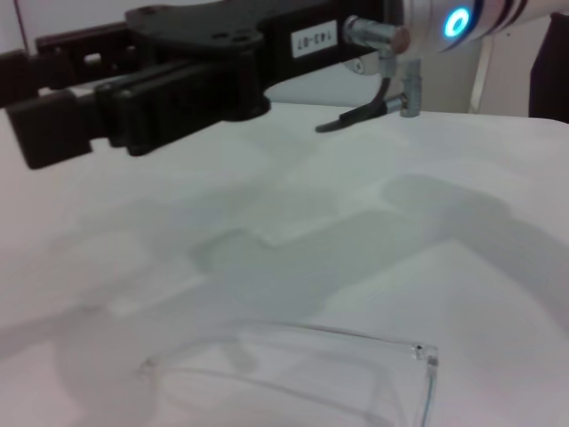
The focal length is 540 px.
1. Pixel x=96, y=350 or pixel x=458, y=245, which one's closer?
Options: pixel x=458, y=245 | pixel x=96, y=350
pixel x=96, y=350
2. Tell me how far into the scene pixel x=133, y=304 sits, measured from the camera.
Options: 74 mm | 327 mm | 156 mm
327 mm
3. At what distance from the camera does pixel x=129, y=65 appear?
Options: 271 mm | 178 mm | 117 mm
178 mm
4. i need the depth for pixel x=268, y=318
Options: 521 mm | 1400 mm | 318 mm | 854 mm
318 mm
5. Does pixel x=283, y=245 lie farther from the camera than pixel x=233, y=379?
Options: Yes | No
Yes
